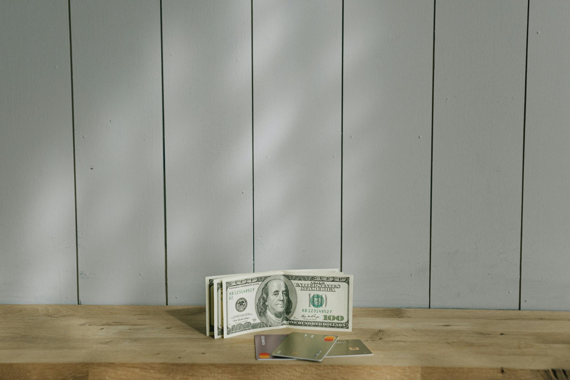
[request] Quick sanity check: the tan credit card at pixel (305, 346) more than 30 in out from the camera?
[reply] no
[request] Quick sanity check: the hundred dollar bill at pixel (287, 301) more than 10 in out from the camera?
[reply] yes
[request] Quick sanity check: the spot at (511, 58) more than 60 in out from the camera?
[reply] no
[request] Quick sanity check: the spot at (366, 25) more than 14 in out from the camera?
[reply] yes
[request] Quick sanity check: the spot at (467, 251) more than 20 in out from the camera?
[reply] yes
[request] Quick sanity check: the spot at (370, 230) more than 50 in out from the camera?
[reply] no
